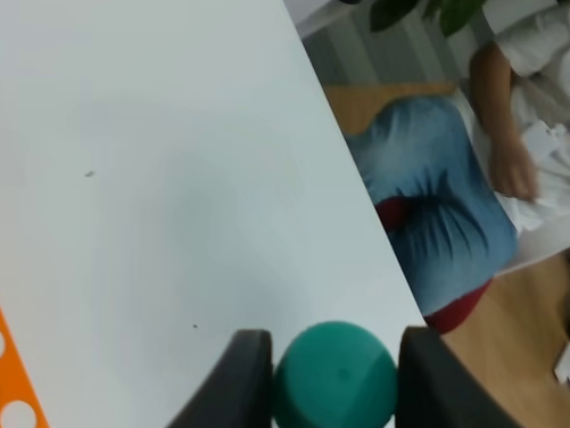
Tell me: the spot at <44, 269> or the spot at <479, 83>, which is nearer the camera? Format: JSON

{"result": "spot at <44, 269>"}

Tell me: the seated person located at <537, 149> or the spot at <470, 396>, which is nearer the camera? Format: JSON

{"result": "spot at <470, 396>"}

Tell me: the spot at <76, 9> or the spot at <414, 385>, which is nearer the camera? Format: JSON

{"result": "spot at <414, 385>"}

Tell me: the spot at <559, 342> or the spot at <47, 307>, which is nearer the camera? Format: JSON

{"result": "spot at <47, 307>"}

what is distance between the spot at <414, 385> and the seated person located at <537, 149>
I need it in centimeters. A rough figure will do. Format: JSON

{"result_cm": 119}

